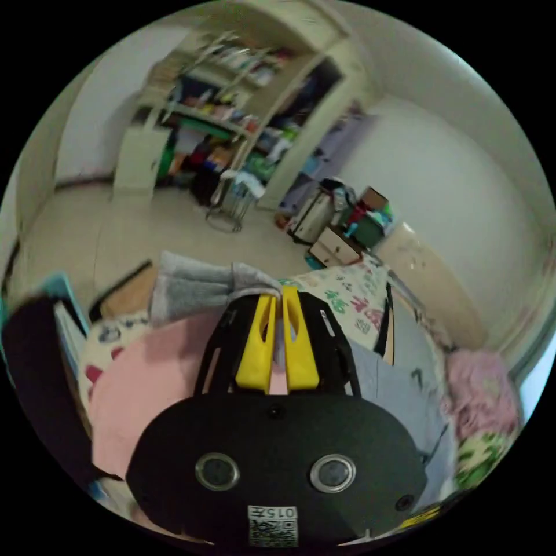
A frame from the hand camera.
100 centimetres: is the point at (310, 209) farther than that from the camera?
yes

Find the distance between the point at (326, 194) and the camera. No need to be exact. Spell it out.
one hundred ninety-nine centimetres

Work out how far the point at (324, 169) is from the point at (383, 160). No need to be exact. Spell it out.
one hundred one centimetres

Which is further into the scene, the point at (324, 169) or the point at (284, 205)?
the point at (284, 205)

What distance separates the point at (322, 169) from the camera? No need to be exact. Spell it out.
two hundred thirty-three centimetres

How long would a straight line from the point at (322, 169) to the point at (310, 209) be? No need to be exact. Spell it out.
ninety-five centimetres

